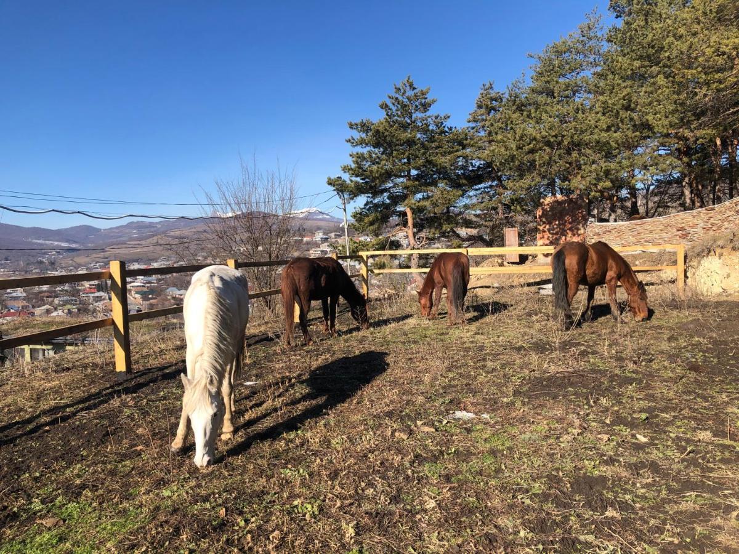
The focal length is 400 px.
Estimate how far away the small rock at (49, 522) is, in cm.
236.3
